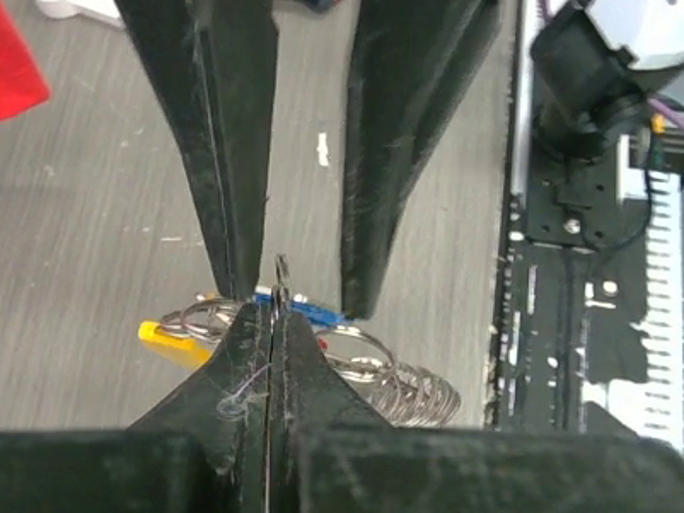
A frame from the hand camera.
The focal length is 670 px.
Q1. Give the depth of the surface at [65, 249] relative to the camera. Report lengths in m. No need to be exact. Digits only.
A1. 0.55

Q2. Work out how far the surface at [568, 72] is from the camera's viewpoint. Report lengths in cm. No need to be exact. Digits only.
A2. 45

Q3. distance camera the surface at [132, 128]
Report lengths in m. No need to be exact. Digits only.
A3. 0.59

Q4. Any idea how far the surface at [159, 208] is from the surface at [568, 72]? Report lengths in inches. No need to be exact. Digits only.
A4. 13

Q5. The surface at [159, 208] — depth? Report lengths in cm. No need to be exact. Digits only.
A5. 56

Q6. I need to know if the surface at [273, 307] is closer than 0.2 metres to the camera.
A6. yep

